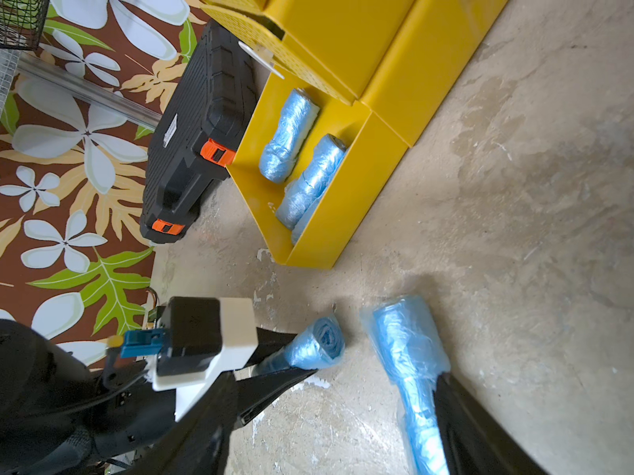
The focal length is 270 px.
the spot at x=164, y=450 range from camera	6cm
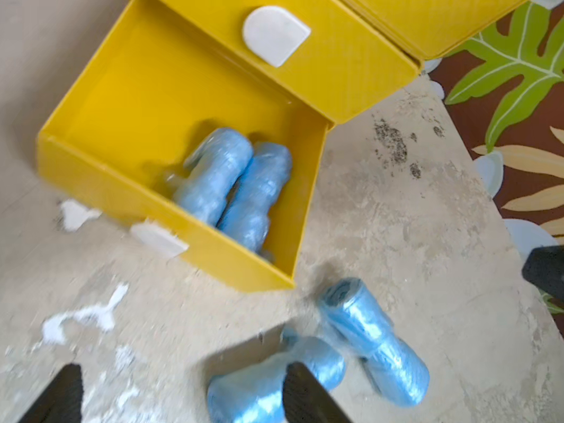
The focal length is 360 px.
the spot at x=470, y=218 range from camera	54cm
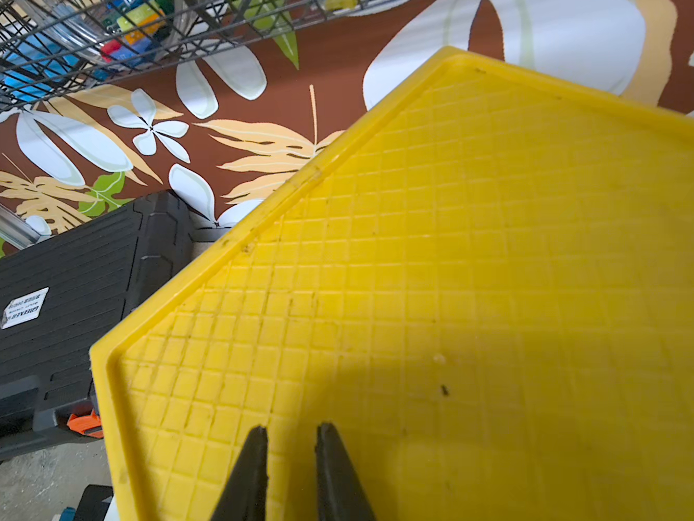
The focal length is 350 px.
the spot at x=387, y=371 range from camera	11cm
